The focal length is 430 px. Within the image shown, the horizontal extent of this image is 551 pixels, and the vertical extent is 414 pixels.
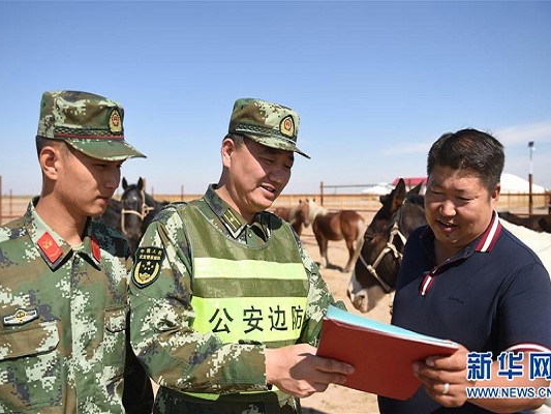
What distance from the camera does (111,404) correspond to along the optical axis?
164 cm

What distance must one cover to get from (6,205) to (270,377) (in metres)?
39.2

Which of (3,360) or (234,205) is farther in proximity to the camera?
(234,205)

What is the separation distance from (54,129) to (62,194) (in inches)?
10.0

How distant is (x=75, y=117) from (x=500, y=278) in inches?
69.0

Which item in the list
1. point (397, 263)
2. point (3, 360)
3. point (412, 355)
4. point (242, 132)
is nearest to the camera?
point (412, 355)

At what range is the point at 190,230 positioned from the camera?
1693 millimetres

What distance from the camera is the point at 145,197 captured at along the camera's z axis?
830 centimetres

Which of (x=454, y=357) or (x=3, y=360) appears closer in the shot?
(x=454, y=357)

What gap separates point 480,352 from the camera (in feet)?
5.36

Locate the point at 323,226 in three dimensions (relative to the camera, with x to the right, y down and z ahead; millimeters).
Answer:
(1476, 597, 13371)

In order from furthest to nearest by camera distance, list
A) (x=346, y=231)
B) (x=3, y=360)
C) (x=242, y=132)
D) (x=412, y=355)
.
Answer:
(x=346, y=231) → (x=242, y=132) → (x=3, y=360) → (x=412, y=355)

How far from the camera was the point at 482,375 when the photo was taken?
1.40 m

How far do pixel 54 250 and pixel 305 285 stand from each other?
1.05 meters

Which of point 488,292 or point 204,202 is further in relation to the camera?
point 204,202

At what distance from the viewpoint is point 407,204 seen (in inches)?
156

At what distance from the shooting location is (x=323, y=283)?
2.07 metres

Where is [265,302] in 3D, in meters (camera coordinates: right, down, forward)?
(-0.04, 0.39, 1.74)

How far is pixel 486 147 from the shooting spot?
5.59ft

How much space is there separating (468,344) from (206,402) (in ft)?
3.35

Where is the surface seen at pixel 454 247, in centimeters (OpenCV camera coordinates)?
(77, 18, 186)

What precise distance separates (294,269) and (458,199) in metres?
0.74

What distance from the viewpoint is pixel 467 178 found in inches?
66.6
